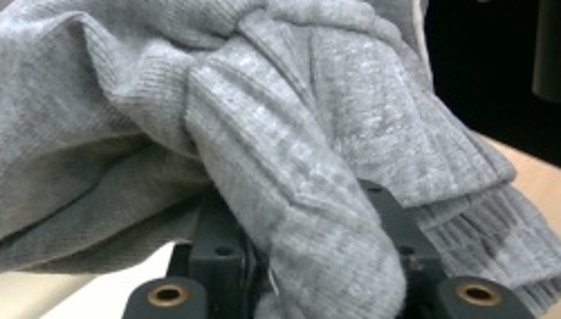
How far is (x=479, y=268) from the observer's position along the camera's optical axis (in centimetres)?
12.5

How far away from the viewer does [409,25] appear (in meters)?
0.176

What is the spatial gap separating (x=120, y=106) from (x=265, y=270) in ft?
0.133

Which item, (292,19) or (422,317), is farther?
(292,19)

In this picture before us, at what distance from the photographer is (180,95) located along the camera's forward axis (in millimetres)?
90

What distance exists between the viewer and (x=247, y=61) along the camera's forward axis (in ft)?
0.297

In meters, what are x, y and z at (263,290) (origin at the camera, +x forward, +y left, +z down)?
(0.086, 0.003, 0.023)

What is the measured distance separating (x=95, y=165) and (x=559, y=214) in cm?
41.8

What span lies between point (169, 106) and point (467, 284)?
0.059m

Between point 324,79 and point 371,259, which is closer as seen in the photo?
point 371,259

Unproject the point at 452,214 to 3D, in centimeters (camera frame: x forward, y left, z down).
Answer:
(12.8, -4.4, 1.4)

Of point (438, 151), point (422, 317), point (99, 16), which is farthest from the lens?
point (438, 151)

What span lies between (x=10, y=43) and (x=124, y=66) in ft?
0.093

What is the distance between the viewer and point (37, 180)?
0.109 metres

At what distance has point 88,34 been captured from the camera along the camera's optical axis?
0.303ft

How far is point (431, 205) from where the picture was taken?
0.402ft

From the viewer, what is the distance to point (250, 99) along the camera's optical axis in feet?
0.290

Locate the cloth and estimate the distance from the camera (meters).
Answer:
(227,138), 0.086 meters
